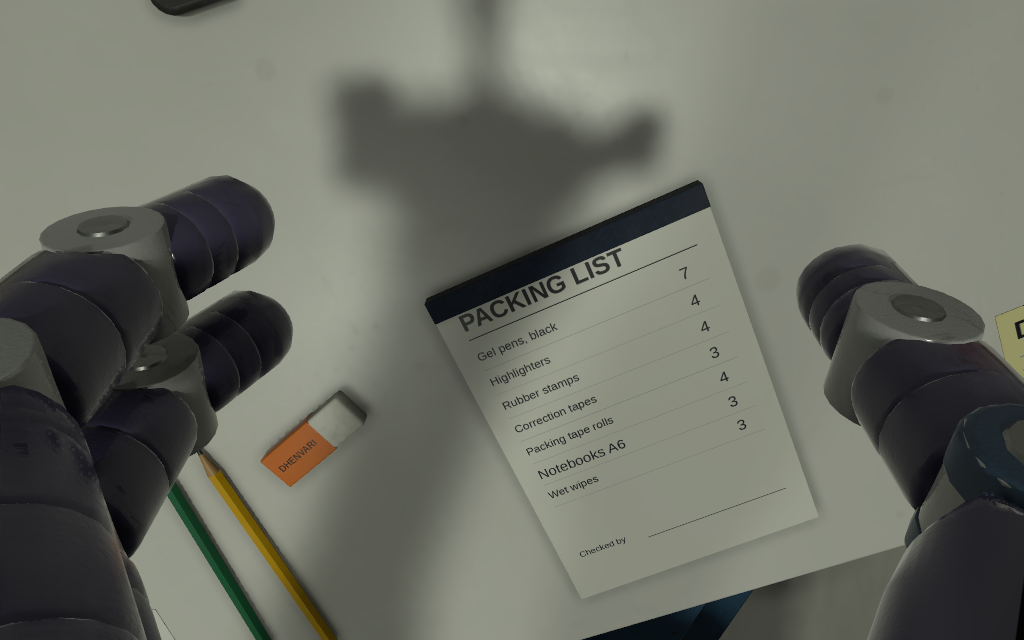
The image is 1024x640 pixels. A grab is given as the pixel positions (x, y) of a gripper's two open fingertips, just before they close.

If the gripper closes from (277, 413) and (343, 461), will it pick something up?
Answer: Yes

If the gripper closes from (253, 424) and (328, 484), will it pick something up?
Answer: Yes

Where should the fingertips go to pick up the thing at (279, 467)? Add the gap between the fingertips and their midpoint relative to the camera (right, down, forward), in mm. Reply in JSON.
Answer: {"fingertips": [[285, 407], [345, 460]], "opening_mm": 45, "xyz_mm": [-110, 64, 378]}

